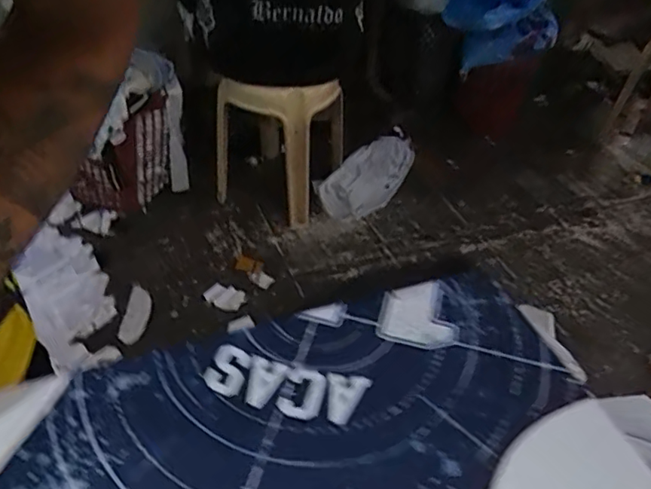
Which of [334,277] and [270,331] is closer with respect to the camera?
[270,331]

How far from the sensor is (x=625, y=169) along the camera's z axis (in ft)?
6.97

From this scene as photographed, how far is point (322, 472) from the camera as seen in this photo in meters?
0.36

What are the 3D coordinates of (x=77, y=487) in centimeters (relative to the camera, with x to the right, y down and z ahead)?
(-15.0, 14.7, 34.7)

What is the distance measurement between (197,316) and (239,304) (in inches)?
4.39

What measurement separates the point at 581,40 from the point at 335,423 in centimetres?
215.0

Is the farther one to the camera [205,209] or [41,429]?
[205,209]

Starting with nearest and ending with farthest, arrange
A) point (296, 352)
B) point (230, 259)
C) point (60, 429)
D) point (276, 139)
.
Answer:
point (60, 429), point (296, 352), point (230, 259), point (276, 139)

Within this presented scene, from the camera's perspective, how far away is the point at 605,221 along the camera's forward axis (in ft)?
5.91

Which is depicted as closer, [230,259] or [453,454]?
[453,454]

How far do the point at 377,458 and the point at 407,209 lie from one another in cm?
143.9

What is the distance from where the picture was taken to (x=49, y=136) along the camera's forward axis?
34.6 centimetres

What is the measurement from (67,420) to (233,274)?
46.41 inches

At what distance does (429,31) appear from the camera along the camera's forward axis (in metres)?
1.83

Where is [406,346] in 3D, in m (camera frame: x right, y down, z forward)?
(0.063, 0.079, 0.444)

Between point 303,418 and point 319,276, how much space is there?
120.0 centimetres

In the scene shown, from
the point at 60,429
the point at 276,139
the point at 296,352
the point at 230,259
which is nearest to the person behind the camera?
the point at 60,429

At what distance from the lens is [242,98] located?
1.47m

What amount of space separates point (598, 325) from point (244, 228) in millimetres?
1030

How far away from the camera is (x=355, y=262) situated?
5.321ft

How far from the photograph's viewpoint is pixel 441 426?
396 mm

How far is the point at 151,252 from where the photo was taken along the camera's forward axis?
1586 millimetres

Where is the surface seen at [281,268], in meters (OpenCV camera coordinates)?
(-0.122, 0.067, 1.584)
